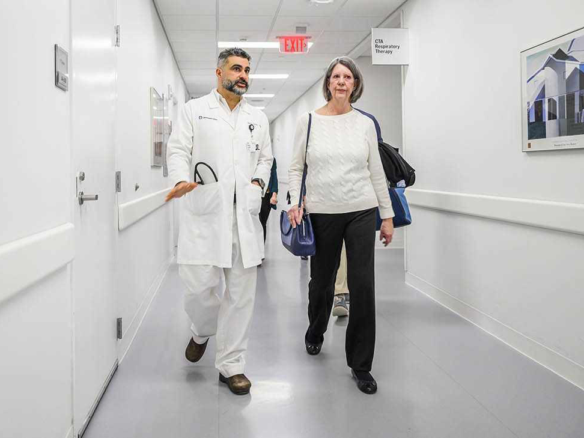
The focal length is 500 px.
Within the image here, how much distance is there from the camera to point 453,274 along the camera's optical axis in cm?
407

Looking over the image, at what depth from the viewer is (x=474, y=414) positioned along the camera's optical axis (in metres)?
2.31

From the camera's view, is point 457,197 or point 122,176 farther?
point 457,197

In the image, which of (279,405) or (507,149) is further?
(507,149)

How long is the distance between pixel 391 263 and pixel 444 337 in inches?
113

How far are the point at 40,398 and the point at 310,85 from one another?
31.4 feet

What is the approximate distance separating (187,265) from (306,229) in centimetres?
67

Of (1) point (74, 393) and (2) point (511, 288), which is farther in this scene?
(2) point (511, 288)

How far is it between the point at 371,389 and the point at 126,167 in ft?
6.85

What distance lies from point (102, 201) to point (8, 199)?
1.20m

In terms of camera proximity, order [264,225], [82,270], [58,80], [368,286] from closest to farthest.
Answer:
[58,80] → [82,270] → [368,286] → [264,225]

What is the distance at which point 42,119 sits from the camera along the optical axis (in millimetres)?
1605

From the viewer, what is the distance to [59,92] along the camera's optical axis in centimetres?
181

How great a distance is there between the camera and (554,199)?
2.83m

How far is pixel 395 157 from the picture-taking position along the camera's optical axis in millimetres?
3476

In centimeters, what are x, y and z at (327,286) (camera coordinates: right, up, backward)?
(20, -38, -282)

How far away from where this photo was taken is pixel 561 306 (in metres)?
2.78

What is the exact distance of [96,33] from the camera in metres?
2.45

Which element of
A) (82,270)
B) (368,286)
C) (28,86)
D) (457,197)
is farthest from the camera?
(457,197)

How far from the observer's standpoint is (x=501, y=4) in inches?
131

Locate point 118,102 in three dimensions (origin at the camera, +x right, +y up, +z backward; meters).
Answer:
(-1.09, 0.73, -3.04)

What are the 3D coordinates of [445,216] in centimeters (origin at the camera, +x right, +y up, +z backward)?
(128, 2, -424)

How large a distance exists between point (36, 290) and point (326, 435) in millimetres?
1305
